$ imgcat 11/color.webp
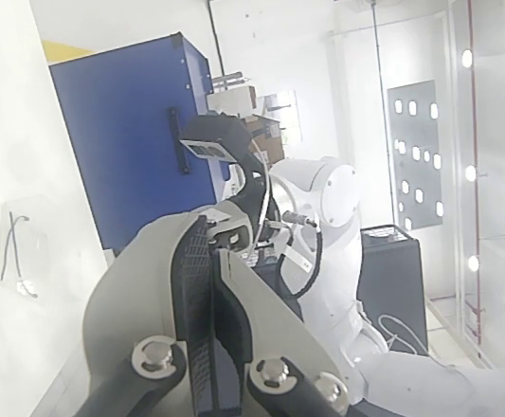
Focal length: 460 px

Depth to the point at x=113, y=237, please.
The depth is 100.7 centimetres.
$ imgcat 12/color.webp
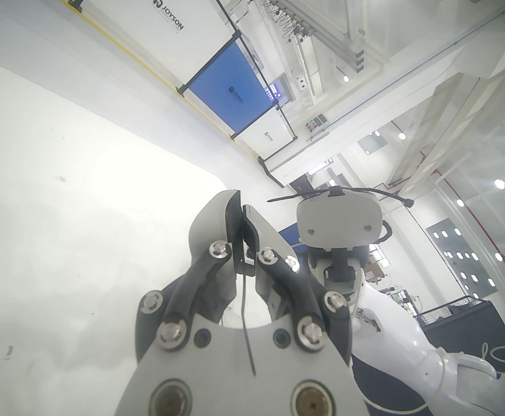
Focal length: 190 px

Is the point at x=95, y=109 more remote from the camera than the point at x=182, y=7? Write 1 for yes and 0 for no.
0
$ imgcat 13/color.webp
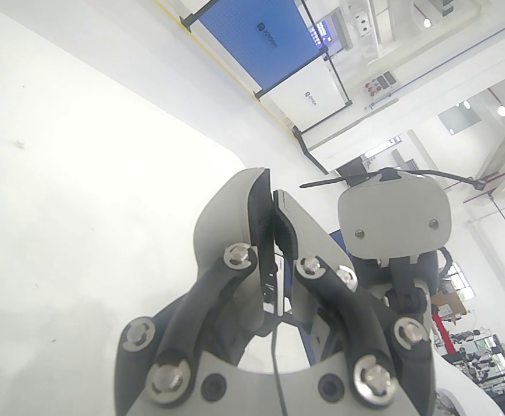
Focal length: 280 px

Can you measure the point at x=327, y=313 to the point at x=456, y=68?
Approximately 467.9 centimetres.
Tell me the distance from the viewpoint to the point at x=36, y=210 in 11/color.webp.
52.1 centimetres or so.
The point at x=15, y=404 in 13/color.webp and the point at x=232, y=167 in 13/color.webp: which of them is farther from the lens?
The farther one is the point at x=232, y=167 in 13/color.webp.
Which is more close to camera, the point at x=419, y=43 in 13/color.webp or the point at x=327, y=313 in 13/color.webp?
Looks like the point at x=327, y=313 in 13/color.webp.
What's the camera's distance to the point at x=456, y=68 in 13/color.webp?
Roughly 337.0 centimetres.
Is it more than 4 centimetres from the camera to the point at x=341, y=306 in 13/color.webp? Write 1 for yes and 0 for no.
1
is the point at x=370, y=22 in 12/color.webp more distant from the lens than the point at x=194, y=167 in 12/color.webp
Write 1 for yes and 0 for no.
1
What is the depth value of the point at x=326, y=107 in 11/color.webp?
Somewhere near 688.1 centimetres.
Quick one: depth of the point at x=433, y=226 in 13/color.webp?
Around 14.5 centimetres.
